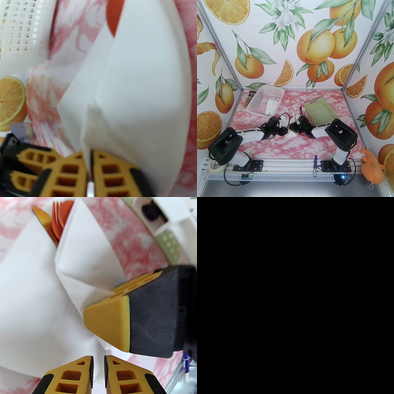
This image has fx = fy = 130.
Relative to the gripper, the folded white paper napkin at pixel column 26, row 305 is on the left.
Relative to the gripper, the utensils at pixel column 59, row 222 are on the left.
In the wrist camera frame, the gripper points at the utensils at pixel column 59, row 222 by going up.
From the wrist cam's viewpoint, getting the tool on the folded white paper napkin at pixel column 26, row 305 means going up.
The forward distance from the fingertips along the gripper's pointing direction to the utensils at pixel column 59, row 222 is 0.076 m.
